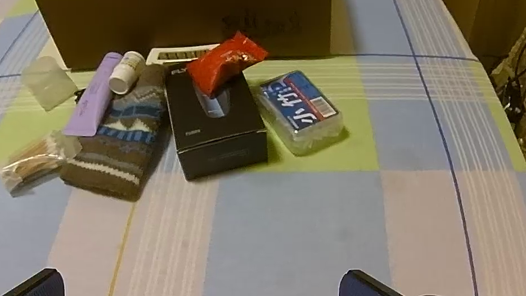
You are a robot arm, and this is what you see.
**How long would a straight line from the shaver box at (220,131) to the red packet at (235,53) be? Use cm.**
About 8.3 cm, straight-line.

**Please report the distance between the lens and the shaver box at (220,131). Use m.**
Close to 0.363 m.

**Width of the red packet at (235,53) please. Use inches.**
Just about 1.3 in.

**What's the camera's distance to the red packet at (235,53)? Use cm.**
I'd estimate 38.6 cm.

